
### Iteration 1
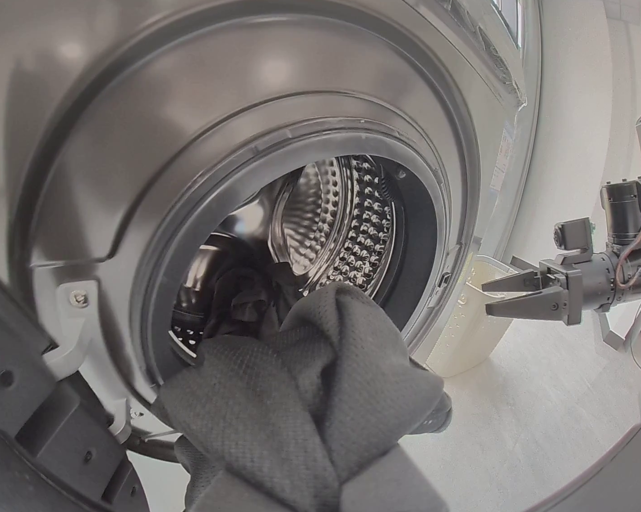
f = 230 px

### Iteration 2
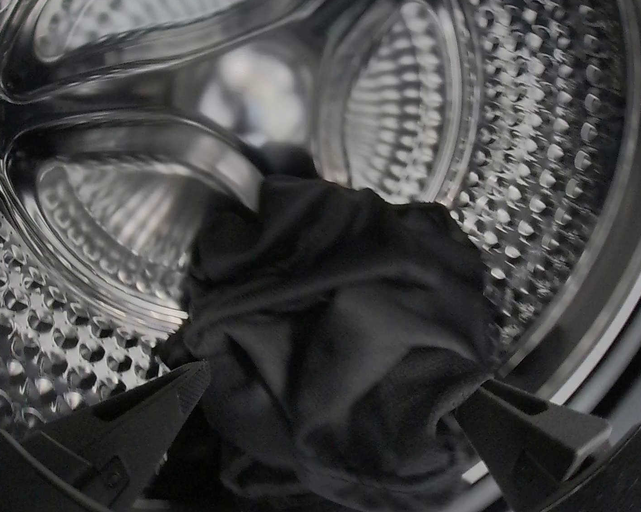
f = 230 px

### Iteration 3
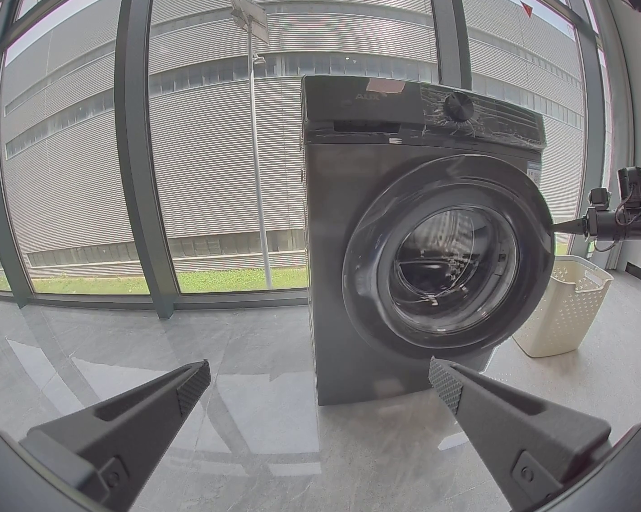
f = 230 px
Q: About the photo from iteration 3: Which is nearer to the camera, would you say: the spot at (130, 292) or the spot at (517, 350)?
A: Comparing the spot at (130, 292) with the spot at (517, 350), the nearer to the camera is the spot at (517, 350).
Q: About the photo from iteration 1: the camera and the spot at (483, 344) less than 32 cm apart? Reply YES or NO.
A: NO.
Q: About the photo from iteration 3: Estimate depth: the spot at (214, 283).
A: Measured from the camera, the spot at (214, 283) is 116.4 cm away.
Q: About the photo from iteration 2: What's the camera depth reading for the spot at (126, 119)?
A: The camera is separated from the spot at (126, 119) by 11.8 cm.
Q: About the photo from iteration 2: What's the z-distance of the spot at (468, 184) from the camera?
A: The camera sees the spot at (468, 184) at a depth of 25.9 cm.
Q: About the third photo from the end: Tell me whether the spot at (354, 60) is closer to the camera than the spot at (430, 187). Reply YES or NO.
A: YES.
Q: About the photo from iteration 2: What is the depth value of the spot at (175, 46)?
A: The distance between the lens and the spot at (175, 46) is 10.1 cm.
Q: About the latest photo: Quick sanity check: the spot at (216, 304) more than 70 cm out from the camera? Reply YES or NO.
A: YES.
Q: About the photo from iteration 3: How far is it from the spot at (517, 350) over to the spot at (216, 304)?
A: In the real scene, the spot at (517, 350) and the spot at (216, 304) are separated by 139.3 cm, point to point.
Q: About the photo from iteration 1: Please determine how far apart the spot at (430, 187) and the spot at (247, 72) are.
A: A straight line from the spot at (430, 187) to the spot at (247, 72) would be 17.3 cm long.
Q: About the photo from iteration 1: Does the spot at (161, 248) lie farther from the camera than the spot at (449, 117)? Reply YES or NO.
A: NO.
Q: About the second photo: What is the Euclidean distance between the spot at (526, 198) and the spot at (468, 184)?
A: The actual distance between the spot at (526, 198) and the spot at (468, 184) is close to 7.8 cm.
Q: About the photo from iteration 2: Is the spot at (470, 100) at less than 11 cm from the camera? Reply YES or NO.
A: NO.
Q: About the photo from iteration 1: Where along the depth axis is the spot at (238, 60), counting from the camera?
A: The camera is separated from the spot at (238, 60) by 7.9 cm.
